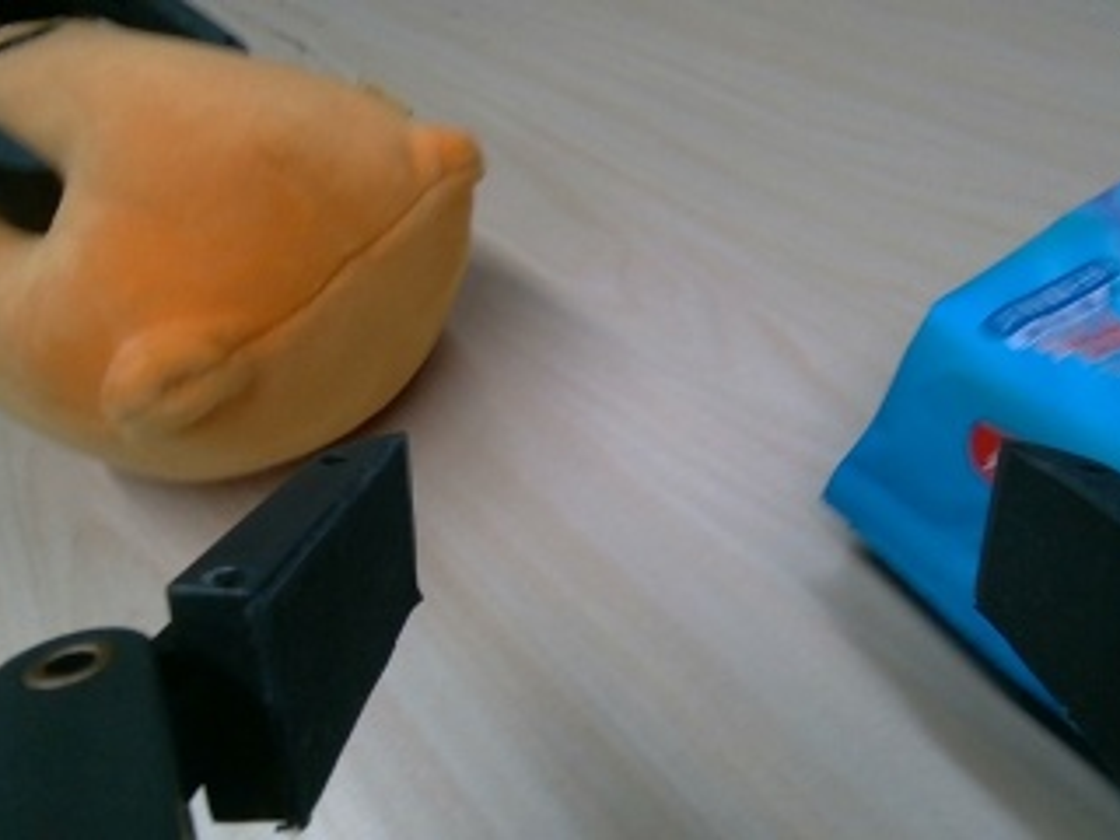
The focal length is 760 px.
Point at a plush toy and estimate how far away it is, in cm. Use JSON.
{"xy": [194, 330], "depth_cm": 16.1}
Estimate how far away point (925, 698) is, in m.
0.154
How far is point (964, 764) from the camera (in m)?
0.145
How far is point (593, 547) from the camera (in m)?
0.184
